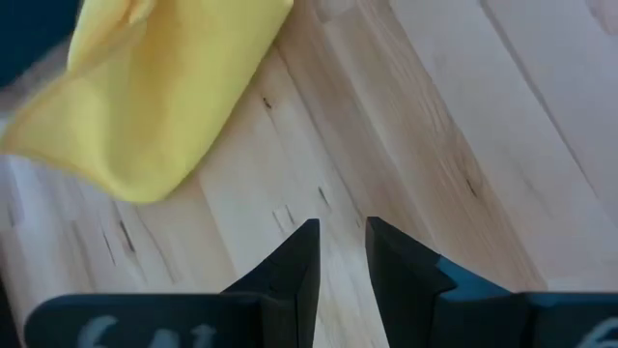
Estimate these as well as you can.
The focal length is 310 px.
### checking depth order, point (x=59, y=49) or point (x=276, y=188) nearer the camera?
point (x=276, y=188)

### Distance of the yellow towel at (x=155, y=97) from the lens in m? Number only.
0.208

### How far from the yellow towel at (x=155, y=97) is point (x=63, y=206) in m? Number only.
0.150

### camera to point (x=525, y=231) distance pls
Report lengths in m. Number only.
0.176

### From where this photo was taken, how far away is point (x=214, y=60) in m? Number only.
0.199

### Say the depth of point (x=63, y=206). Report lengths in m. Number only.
0.270

